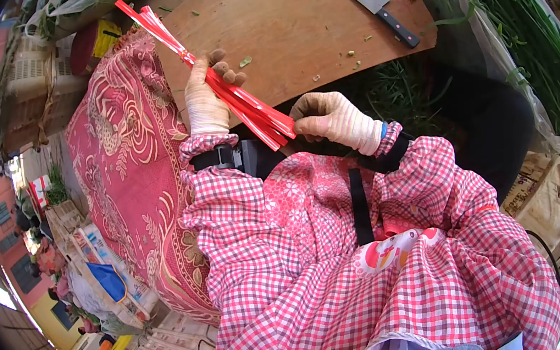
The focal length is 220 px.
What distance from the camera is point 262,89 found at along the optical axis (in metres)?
0.423

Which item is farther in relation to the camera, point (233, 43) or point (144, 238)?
point (144, 238)

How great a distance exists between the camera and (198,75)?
0.286 m

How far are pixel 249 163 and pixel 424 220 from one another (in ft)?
1.059

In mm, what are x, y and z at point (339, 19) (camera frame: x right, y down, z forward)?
(112, -303, 332)

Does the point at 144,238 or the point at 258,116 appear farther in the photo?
the point at 144,238

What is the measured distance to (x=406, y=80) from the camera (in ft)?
1.654

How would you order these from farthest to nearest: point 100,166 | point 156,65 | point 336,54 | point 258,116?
point 100,166 > point 156,65 > point 336,54 > point 258,116

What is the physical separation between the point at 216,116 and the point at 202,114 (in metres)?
0.022

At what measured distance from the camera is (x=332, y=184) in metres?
0.553

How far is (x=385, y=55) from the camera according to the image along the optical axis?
0.338 metres

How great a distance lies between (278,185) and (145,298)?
123.6 centimetres

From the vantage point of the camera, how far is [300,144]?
0.722 m

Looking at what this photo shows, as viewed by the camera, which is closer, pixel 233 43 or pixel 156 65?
pixel 233 43

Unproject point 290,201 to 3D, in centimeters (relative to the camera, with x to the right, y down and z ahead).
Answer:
(1.8, 4.5, 36.6)

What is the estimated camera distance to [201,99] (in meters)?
0.287

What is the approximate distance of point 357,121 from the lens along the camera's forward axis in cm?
28.1

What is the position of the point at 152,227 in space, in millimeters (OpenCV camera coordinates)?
(-355, 144, 515)

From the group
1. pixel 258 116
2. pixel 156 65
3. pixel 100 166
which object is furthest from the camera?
pixel 100 166

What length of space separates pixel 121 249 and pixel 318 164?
1.046 meters

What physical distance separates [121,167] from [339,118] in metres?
0.591

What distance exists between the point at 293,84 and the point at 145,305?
1375mm

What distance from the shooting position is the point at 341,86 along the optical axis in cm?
59.7
